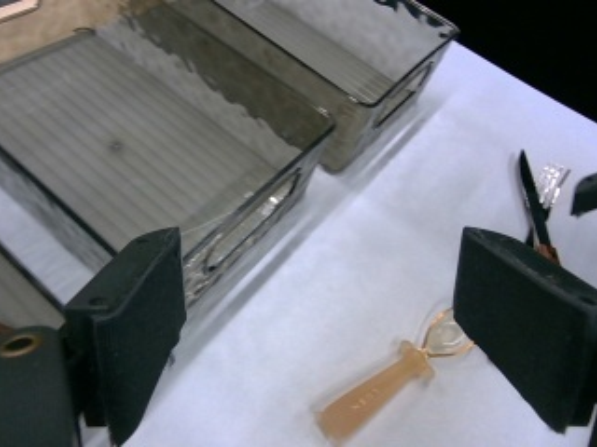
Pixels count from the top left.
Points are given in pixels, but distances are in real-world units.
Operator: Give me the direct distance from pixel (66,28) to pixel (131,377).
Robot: About 37.5 cm, straight-line.
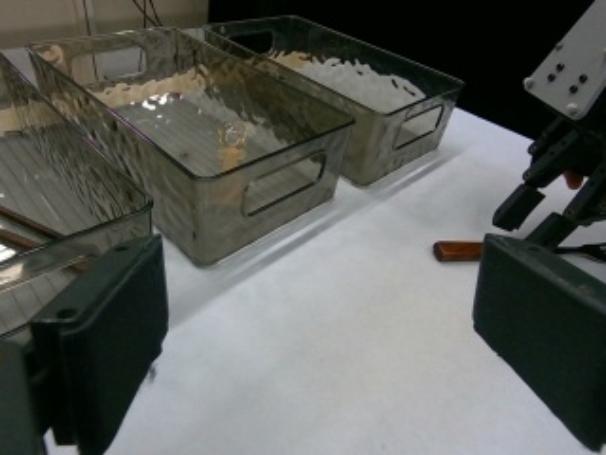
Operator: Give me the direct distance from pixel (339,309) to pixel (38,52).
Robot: About 34.8 cm, straight-line.
